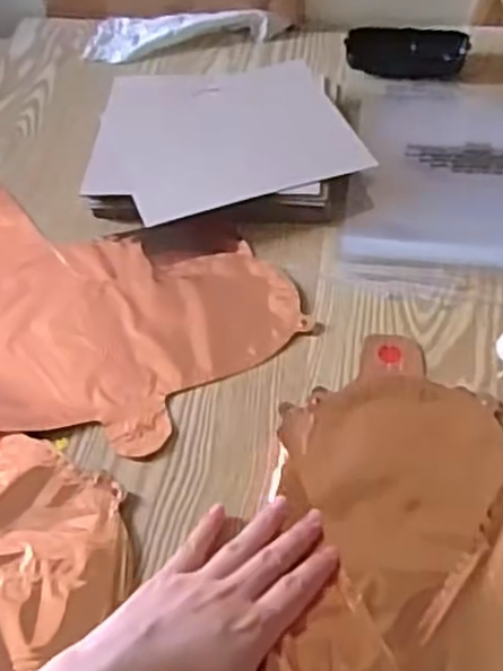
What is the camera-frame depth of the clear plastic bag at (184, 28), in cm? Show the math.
Opposite edges: (87, 43), (285, 29)
Physical span parallel to the image plane ≈ 19.9 cm
Apparent span = sqrt((285 - 87)^2 + (43 - 29)^2) = 198 px
Focal length ≈ 820 px
Distance from the camera = focal length * physical span / apparent span = 820 * 19.9 / 198 = 82.4 cm
